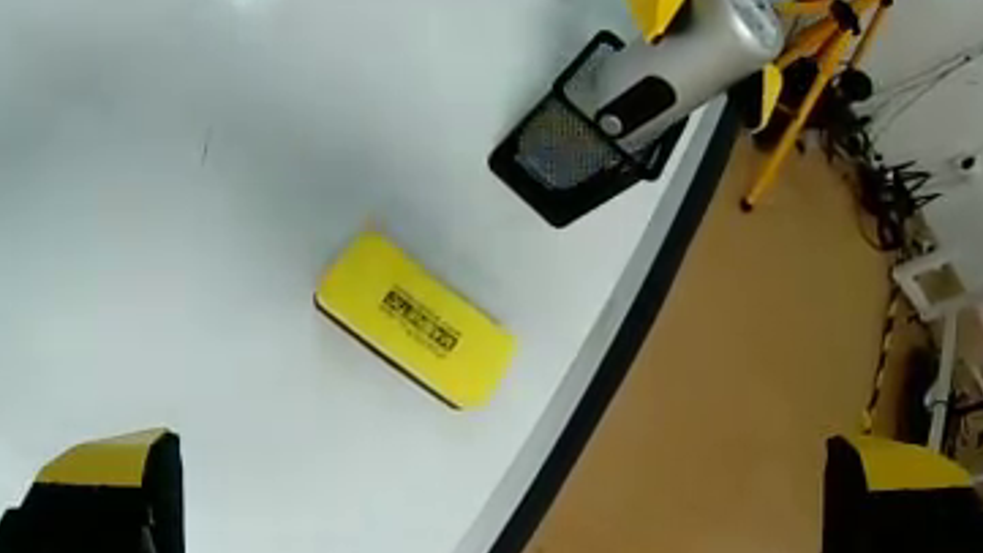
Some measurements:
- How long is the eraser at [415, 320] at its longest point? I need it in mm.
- Probably 113 mm.
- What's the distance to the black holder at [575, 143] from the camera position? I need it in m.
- It's 0.329 m away.
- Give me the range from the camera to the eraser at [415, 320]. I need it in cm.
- Maybe 29.8 cm.
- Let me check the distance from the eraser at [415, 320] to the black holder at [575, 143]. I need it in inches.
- About 5.3 in, straight-line.
